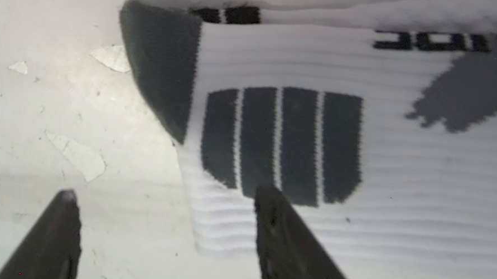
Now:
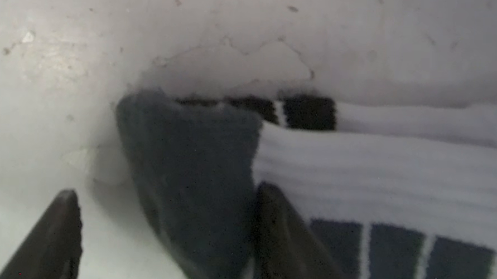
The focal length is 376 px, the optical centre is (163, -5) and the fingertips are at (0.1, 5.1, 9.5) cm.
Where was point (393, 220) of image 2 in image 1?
[296, 83]
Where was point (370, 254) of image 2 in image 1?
[282, 107]
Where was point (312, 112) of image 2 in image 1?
[243, 14]
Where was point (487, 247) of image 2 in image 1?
[357, 95]
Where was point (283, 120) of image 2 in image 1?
[223, 19]
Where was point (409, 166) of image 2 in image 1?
[299, 37]
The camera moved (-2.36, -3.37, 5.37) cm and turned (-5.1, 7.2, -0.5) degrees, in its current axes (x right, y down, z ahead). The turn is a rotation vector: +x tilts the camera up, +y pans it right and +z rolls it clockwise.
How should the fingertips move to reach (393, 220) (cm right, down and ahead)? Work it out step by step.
In image 1: (296, 83)
Lens distortion: small
Without the rotation = (296, 83) rotated by (5.1, -7.2, 0.5) degrees = (243, 47)
Shift in y = 47 − 220 = -173 px
Pixels from centre = 47 − (-5) = 52 px
Depth = (focal length × move down − pixels from centre × move ahead) ÷ shift = (376 × (-3.37) − 52 × 5.37) ÷ (-173) = (-1267.12 − 279.24) ÷ (-173) = -1546.36 ÷ (-173) = 8.9 cm
Right of the camera ≈ 5.5 cm
Down from the camera ≈ 5.0 cm
Offset = (right, down, depth) − fingertips = (5.5, 5.0, 8.9) − (0.1, 5.1, 9.5) = (5.4, -0.1, -0.6) cm
Between the fingers? no
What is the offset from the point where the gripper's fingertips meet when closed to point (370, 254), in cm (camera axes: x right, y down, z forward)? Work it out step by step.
In image 1: (282, 107)
Lens distortion: small
Without the rotation = (282, 107) rotated by (5.1, -7.2, 0.5) degrees = (229, 69)
Shift in y = 69 − 254 = -185 px
Pixels from centre = 69 − (-5) = 74 px
Depth = (focal length × move down − pixels from centre × move ahead) ÷ shift = (376 × (-3.37) − 74 × 5.37) ÷ (-185) = (-1267.12 − 397.38) ÷ (-185) = -1664.5 ÷ (-185) = 9.0 cm
Right of the camera ≈ 5.0 cm
Down from the camera ≈ 5.8 cm
Offset = (right, down, depth) − fingertips = (5.0, 5.8, 9.0) − (0.1, 5.1, 9.5) = (4.9, 0.7, -0.5) cm
Between the fingers? maybe
